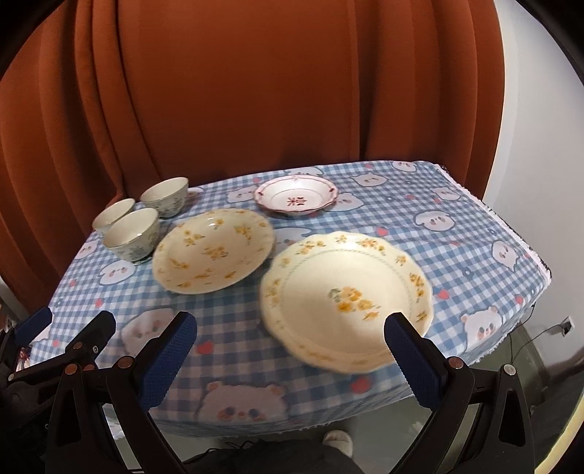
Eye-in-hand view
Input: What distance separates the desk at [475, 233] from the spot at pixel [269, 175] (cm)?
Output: Somewhere around 55.1 centimeters.
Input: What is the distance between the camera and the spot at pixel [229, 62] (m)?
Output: Roughly 0.391 meters.
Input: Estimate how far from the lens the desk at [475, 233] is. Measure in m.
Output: 0.373 meters from the camera.
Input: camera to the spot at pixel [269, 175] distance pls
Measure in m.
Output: 0.607 meters, roughly.
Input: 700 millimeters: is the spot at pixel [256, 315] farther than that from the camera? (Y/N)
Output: N.
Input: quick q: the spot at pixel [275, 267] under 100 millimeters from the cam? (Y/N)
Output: N.
